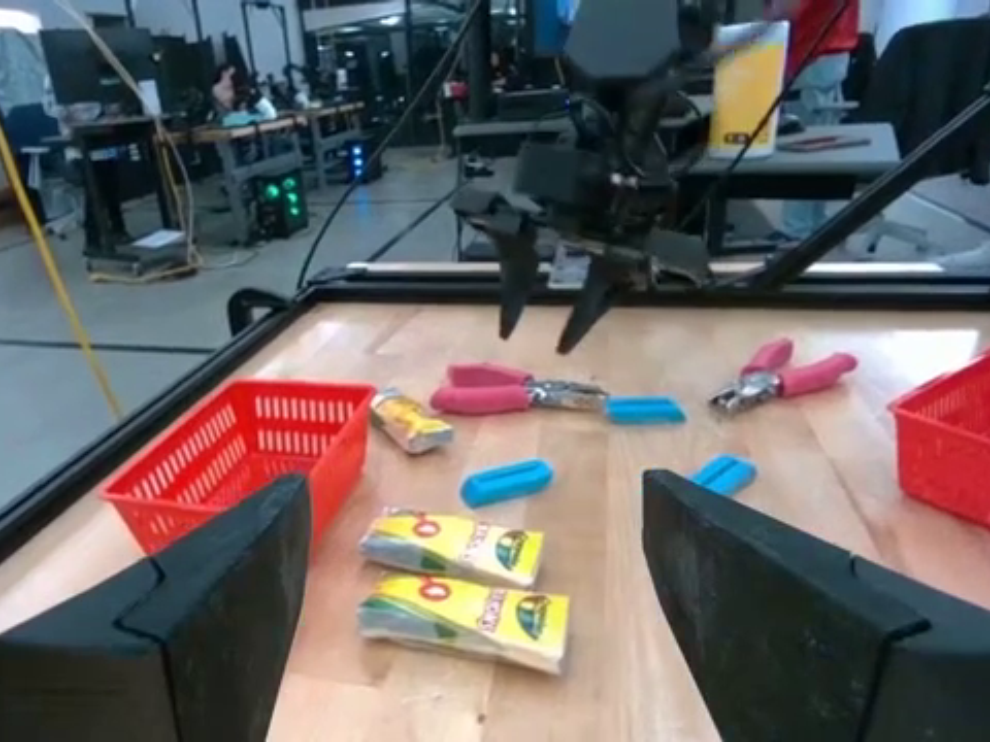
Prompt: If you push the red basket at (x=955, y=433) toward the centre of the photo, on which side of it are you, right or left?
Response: Right

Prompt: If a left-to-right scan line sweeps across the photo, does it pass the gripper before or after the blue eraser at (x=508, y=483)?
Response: Before

